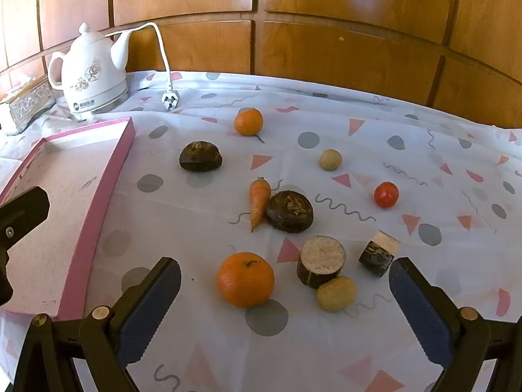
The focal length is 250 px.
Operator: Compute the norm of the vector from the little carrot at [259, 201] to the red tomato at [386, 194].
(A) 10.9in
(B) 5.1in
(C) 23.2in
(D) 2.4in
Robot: B
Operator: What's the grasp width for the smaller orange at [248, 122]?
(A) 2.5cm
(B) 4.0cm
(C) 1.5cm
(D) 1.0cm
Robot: B
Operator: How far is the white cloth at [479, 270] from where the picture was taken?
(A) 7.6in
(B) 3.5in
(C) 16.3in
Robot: A
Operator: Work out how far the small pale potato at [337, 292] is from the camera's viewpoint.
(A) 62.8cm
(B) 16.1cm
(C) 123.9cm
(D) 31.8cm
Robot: B
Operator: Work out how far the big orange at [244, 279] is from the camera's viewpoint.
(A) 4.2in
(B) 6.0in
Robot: B
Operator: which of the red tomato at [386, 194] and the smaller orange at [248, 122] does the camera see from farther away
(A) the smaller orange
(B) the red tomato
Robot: A
